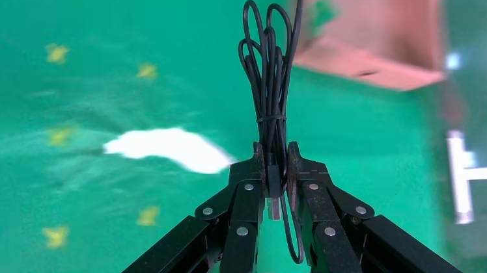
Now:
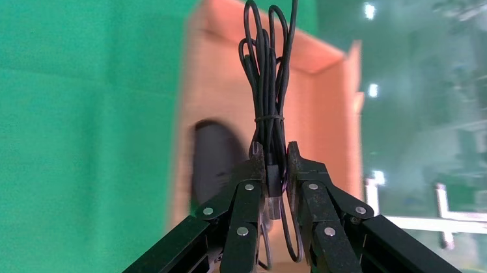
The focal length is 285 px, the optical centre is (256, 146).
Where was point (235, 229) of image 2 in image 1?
on the gripper
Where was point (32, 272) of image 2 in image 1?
[210, 43]
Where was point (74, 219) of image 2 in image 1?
[230, 17]
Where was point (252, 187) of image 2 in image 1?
on the gripper
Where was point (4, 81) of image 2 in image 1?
out of view
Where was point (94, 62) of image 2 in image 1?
out of view
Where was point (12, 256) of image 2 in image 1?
[199, 31]
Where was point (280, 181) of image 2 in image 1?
on the gripper
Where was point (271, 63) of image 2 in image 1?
moved
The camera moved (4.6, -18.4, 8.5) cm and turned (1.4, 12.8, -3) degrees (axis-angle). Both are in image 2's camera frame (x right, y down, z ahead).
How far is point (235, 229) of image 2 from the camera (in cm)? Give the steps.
Match in image 1: it moves with the camera, so can't triangulate
Estimated depth ≈ 8.7 cm
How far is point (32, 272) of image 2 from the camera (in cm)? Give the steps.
Match in image 1: (210, 43)
Lens distortion: small
Corrected for the turn = (210, 43) rotated by (-1.4, -12.8, 3) degrees = (148, 41)
Parallax in y = 41 - 272 = -231 px
Pixels from centre = 41 - 146 = -105 px
Depth = (focal length · move down - pixels from centre · move ahead) / parallax = (285 · (-18.4) - (-105) · 8.5) / (-231) = (-5244 - (-892.5)) / (-231) = -4351.5 / (-231) = 18.8 cm
